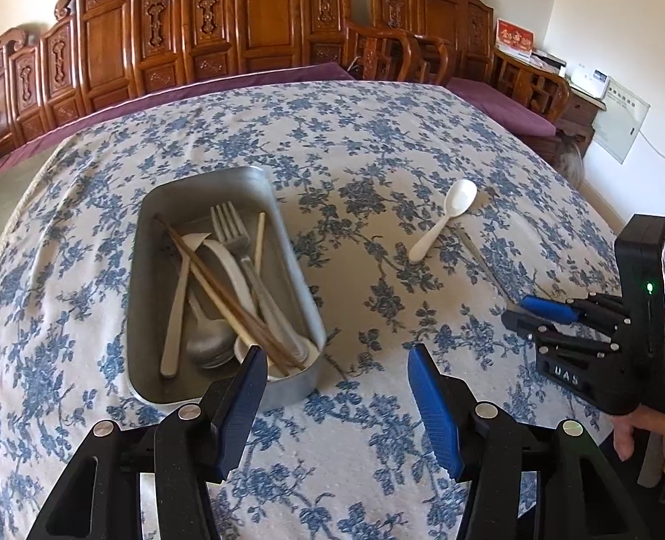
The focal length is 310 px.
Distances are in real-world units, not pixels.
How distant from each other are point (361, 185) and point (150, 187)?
267 millimetres

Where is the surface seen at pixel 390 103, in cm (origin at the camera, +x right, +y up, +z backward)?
(11.7, 34.0, -56.0)

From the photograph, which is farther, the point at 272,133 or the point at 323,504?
the point at 272,133

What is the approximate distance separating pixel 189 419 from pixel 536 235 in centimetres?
40.1

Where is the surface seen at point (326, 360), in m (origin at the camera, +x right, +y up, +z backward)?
(-0.004, -0.066, -0.218)

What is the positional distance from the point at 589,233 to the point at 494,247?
216mm

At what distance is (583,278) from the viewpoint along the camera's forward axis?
0.287 metres

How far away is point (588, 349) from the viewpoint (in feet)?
0.501

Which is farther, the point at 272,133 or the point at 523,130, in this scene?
the point at 523,130

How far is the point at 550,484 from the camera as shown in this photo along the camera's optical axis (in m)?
0.048

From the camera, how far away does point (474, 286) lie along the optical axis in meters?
0.269

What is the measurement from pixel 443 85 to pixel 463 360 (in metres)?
0.894

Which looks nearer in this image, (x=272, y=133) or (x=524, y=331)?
(x=524, y=331)

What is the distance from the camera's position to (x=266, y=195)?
0.287 metres

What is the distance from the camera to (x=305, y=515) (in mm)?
146

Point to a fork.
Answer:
(234, 239)

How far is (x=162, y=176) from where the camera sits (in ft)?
1.136

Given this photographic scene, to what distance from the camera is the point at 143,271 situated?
0.213 metres
